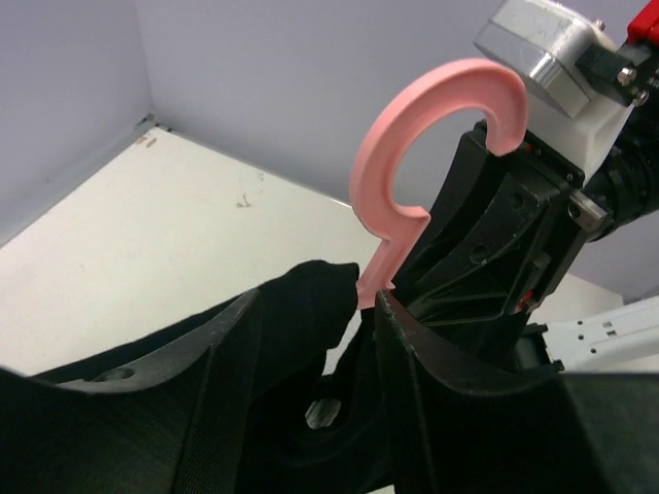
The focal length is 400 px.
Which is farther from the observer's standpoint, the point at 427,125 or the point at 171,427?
the point at 427,125

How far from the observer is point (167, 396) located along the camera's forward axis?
2.75 inches

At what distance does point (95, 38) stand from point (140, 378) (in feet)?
2.487

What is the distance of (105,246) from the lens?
629 millimetres

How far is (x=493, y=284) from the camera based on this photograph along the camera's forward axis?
0.723 ft

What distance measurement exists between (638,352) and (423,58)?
0.465 meters

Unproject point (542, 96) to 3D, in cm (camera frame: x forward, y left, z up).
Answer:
(15.8, -8.2, 6.1)

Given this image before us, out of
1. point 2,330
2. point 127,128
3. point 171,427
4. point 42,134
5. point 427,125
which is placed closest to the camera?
point 171,427

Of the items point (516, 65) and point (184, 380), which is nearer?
point (184, 380)

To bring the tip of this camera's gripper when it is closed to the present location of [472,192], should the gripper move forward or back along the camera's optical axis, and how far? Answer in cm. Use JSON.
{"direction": "forward", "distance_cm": 5.6}

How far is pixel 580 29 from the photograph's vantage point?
0.461ft

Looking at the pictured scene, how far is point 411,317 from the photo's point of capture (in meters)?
0.119

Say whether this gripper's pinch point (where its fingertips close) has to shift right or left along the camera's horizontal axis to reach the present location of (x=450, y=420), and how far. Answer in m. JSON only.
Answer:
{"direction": "right", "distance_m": 0.027}

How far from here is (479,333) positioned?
254 millimetres

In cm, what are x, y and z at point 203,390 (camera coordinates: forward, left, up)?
(9.0, 3.0, -3.2)

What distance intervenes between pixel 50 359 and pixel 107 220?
24.2 cm

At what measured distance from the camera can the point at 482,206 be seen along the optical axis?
210mm

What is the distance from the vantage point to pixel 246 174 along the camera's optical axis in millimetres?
787

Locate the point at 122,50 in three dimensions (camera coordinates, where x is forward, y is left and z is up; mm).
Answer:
(695, 375, 349)

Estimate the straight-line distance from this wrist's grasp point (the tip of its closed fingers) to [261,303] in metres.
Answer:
0.021

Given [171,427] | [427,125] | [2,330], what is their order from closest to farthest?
[171,427] < [427,125] < [2,330]

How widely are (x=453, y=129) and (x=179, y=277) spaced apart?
0.491 metres

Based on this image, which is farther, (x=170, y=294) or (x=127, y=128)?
(x=127, y=128)

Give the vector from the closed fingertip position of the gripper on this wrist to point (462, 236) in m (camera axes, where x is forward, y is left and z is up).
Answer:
(0.071, -0.077, 0.032)

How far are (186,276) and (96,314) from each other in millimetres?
132

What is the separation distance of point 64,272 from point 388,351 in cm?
62.6

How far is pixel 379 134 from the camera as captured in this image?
134mm
